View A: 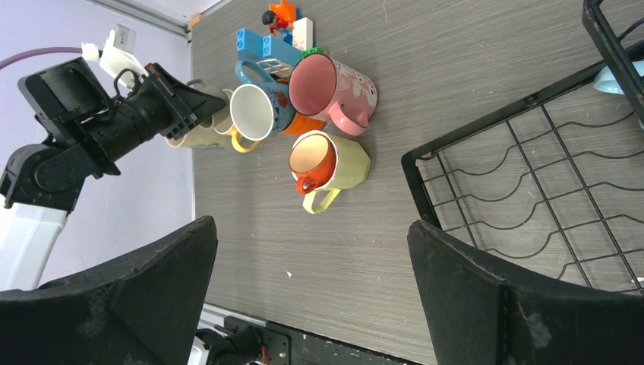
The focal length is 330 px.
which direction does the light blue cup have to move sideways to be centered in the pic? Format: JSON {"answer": "left"}
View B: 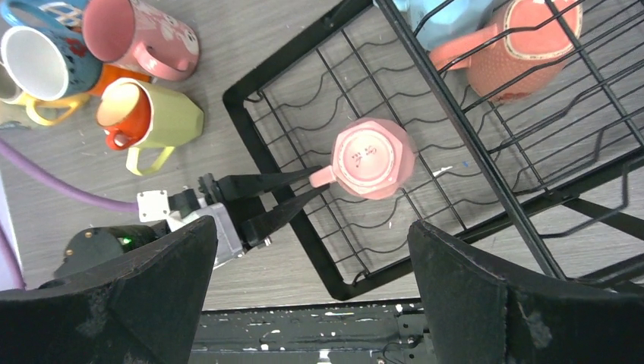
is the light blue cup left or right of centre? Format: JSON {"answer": "right"}
